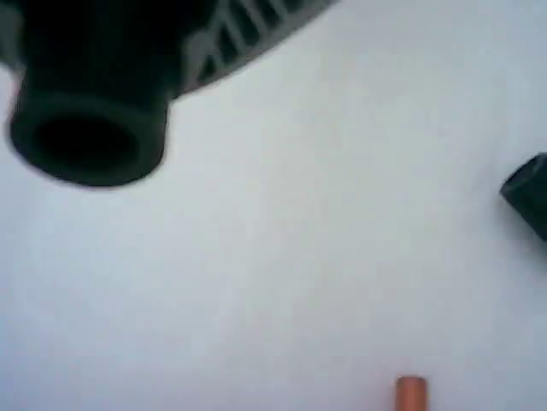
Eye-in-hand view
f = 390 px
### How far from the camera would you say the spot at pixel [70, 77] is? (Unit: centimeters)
6.0cm from the camera.

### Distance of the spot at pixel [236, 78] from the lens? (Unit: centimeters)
It's about 23.4cm away.

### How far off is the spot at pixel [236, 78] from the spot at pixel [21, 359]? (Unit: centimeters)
Roughly 24.6cm.

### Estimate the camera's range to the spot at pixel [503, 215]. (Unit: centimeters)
Roughly 24.3cm.

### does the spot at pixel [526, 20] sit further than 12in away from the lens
nope

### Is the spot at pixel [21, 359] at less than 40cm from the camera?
yep

